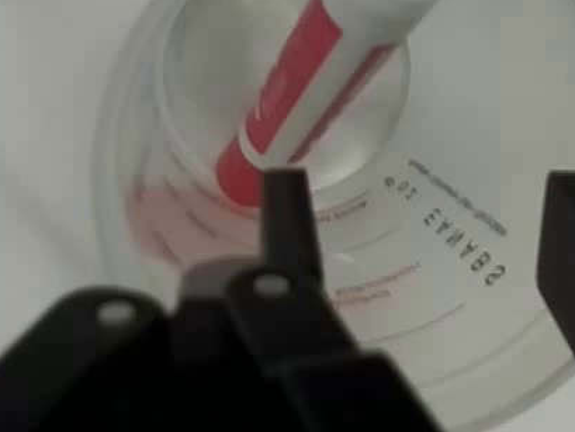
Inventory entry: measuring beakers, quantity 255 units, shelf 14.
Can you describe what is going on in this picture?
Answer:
A black gripper is held over a clear, round container with printed markings on its side. A red-and-white object shaped like a marker is inside the container, and the surface around it is pale.
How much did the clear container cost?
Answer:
Can't tell from the photo.
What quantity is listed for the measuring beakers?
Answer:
255 units
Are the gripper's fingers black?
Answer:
Yes, the gripper's fingers are black.
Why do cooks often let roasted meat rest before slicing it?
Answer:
Resting helps the meat hold on to more of its juices when it is cut.
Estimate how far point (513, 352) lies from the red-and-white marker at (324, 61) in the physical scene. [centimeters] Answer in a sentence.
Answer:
The red-and-white marker at (324, 61) and point (513, 352) sit about 6.1 centimeters from each other.
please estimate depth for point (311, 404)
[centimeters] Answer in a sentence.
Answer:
Along the camera's viewing axis, point (311, 404) is 9.8 centimeters out.
